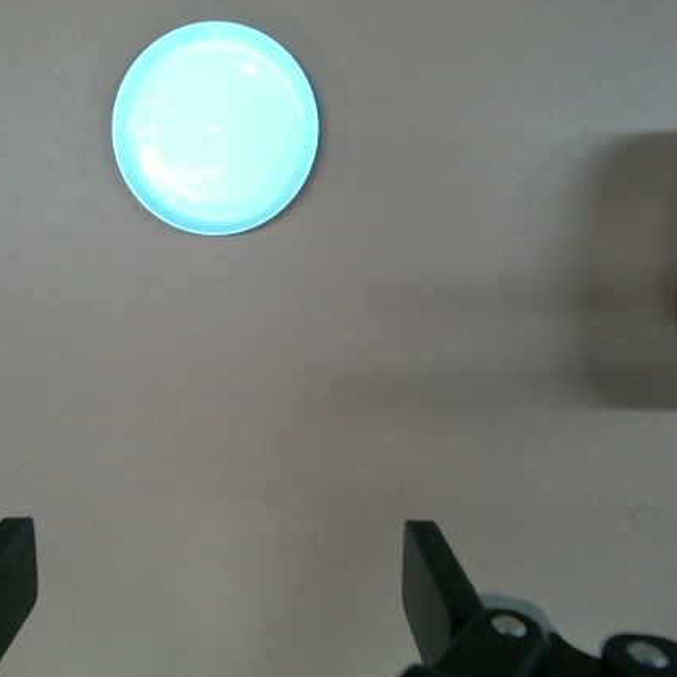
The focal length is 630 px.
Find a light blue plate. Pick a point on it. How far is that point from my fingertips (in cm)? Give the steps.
Where the fingertips would meet: pixel (219, 555), depth ≈ 16.4 cm
Light blue plate: pixel (215, 110), depth ≈ 56.2 cm
Forward = object depth - fingertip depth = 56.2 - 16.4 = 39.8 cm
Right of the fingertips ≈ -2.8 cm
Down from the fingertips ≈ -25.1 cm
Total distance = √(forward² + right² + down²) = √(39.8² + (-2.8)² + (-25.1)²) = 47.1 cm
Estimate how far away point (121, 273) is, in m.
0.60
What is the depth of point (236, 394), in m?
0.61
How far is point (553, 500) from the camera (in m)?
0.61
